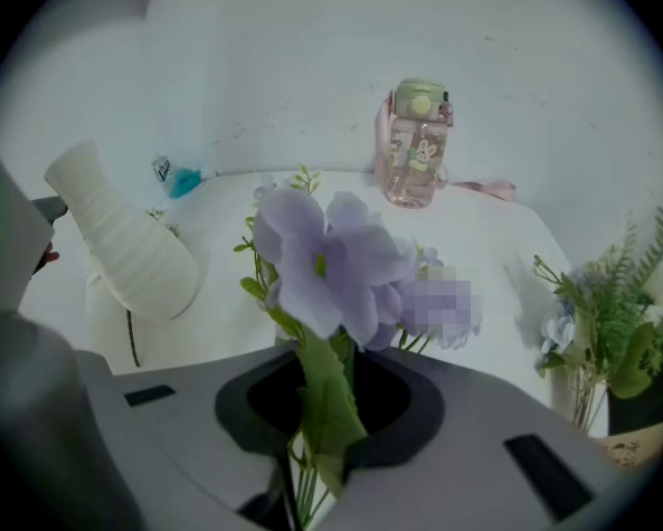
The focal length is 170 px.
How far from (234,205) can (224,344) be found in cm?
30.5

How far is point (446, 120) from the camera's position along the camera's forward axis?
143 mm

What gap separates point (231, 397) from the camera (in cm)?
4.9

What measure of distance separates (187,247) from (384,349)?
13.42 inches

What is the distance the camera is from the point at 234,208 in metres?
0.320

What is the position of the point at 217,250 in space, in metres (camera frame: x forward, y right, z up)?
(0.232, -0.175, 0.021)

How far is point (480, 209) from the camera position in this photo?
23.5 centimetres

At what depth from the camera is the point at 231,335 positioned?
145 mm

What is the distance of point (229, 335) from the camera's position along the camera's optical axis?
0.145m

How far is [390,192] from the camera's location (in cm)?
25.4

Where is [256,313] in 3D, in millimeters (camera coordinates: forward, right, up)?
(159, -75, -48)

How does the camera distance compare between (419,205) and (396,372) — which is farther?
(419,205)

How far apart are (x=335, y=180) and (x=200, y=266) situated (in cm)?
30.4

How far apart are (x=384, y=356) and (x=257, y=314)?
127 millimetres

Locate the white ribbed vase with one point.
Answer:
(128, 257)

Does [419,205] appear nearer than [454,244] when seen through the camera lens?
No

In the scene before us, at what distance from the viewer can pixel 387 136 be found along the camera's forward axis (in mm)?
199

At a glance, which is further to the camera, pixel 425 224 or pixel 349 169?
pixel 349 169
